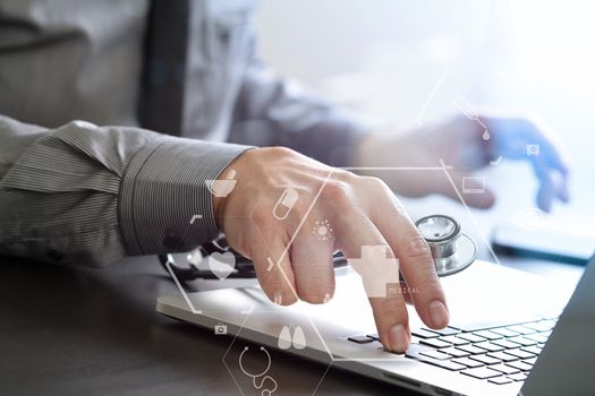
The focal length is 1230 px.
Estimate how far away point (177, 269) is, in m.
1.029
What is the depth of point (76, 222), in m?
1.049
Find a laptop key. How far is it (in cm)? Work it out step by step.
Pixel: (442, 363)
Edge pixels: (418, 358), (466, 368)
Size in pixels = sqrt((466 - 418)**2 + (368 - 358)**2) = 49 px
Actual size ~ 3.1 cm
Distance from the camera = focal length * actual size / size in pixels = 1230 * 3.1 / 49 = 77.8 cm
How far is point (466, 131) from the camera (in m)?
0.863
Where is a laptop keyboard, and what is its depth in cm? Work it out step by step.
Pixel: (479, 349)
Edge pixels: (348, 337), (541, 349)
Size in pixels = sqrt((541 - 348)**2 + (349 - 337)**2) = 193 px
Actual size ~ 12.7 cm
Distance from the camera = focal length * actual size / size in pixels = 1230 * 12.7 / 193 = 80.9 cm
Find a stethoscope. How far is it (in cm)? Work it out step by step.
Pixel: (428, 226)
Edge pixels: (163, 265), (474, 242)
Size in pixels = sqrt((474 - 163)**2 + (265 - 242)**2) = 312 px
Actual size ~ 20.6 cm
Distance from the camera = focal length * actual size / size in pixels = 1230 * 20.6 / 312 = 81.2 cm
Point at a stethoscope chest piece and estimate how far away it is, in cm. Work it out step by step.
Pixel: (447, 243)
Edge pixels: (426, 216), (465, 267)
Size in pixels = sqrt((465 - 426)**2 + (267 - 216)**2) = 64 px
Actual size ~ 4.2 cm
Distance from the camera = focal length * actual size / size in pixels = 1230 * 4.2 / 64 = 80.7 cm
